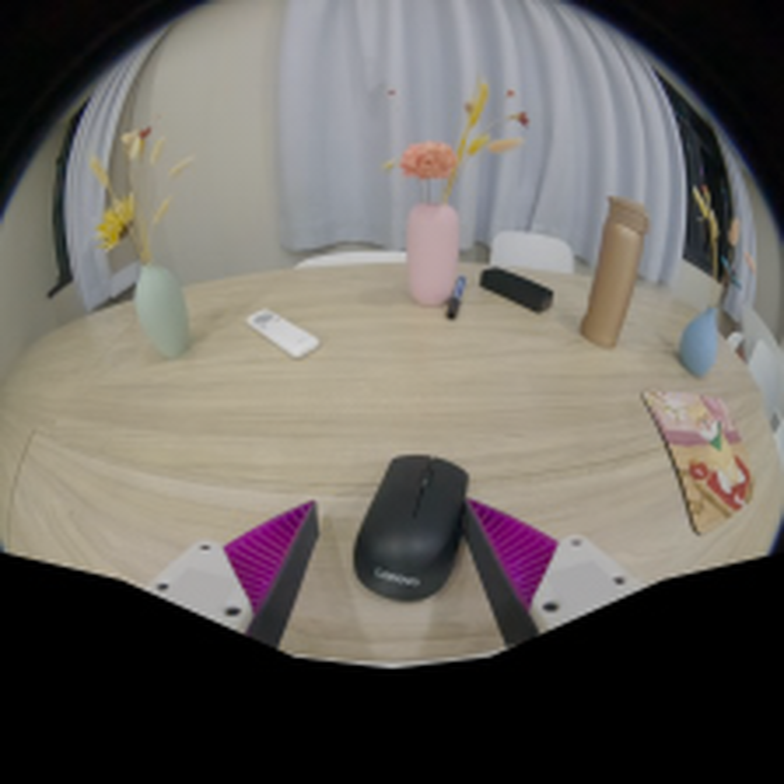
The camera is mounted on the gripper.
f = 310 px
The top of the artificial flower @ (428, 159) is nine inches above the tabletop.
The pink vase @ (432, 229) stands six inches high.
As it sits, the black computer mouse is two inches tall.
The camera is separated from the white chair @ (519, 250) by thirty-four inches.
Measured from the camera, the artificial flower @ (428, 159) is ten inches away.
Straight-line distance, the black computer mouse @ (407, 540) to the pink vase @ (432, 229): fourteen inches.
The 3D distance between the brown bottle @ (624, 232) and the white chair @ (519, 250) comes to twenty-seven inches.
